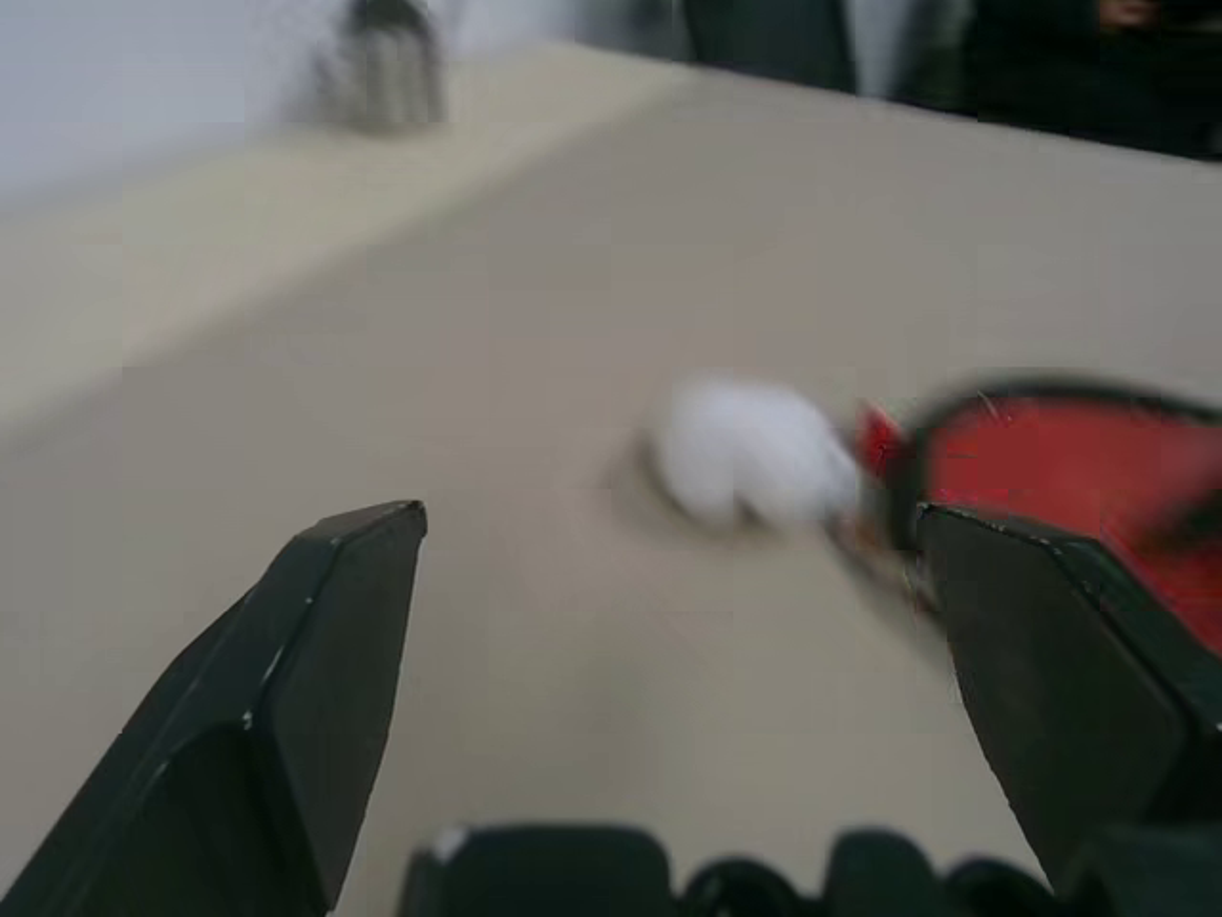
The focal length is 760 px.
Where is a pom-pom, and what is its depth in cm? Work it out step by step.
Pixel: (749, 453)
Opposite edges: (650, 453), (850, 453)
Size in the image = 850 - 650 = 200 px
Physical size ~ 8.0 cm
Depth = focal length * physical size / size in the image = 760 * 8.0 / 200 = 30.4 cm
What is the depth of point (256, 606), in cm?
6.8
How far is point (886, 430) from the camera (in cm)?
30.4
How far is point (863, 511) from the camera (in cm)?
28.1
